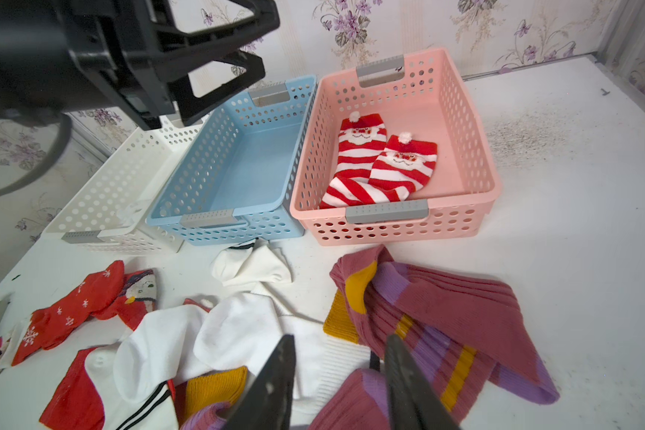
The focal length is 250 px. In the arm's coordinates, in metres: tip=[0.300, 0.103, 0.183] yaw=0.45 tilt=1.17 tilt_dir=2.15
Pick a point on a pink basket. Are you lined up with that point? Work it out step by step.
Pink basket: at (474, 139)
Spot straight below the gripper: (390, 395)
Error right in the picture ≈ 0.130 m
Error up in the picture ≈ 0.214 m
Picture right, in the arm's axes = (cos(yaw), sin(yaw)) = (cos(0.45), sin(0.45)) = (0.900, 0.435)
Picture up, in the arm's axes = (-sin(yaw), cos(yaw)) = (-0.435, 0.900)
Move = error right × picture right + error up × picture up = 0.130 × (0.900, 0.435) + 0.214 × (-0.435, 0.900) = (0.024, 0.249) m
New position = tip + move = (0.300, 0.103) + (0.024, 0.249) = (0.324, 0.352) m
Length of the move = √(0.024² + 0.249²) = 0.250 m
Lined up (within 0.02 m)? 0.250 ≥ 0.02, so no
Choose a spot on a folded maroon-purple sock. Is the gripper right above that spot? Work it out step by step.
Folded maroon-purple sock: at (439, 312)
Spot straight below the gripper: (390, 395)
Error right in the picture ≈ 0.054 m
Error up in the picture ≈ 0.052 m
Picture right, in the arm's axes = (cos(yaw), sin(yaw)) = (cos(0.45), sin(0.45)) = (0.900, 0.435)
Picture up, in the arm's axes = (-sin(yaw), cos(yaw)) = (-0.435, 0.900)
Move = error right × picture right + error up × picture up = 0.054 × (0.900, 0.435) + 0.052 × (-0.435, 0.900) = (0.026, 0.070) m
New position = tip + move = (0.300, 0.103) + (0.026, 0.070) = (0.326, 0.173) m
Length of the move = √(0.026² + 0.070²) = 0.075 m
Lined up (within 0.02 m)? 0.075 ≥ 0.02, so no
